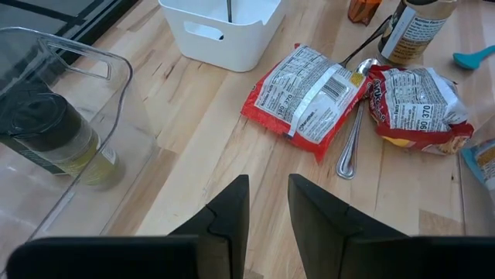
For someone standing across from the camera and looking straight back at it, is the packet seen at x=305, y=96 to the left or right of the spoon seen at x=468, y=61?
right
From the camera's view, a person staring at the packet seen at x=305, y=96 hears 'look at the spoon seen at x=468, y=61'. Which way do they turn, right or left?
right
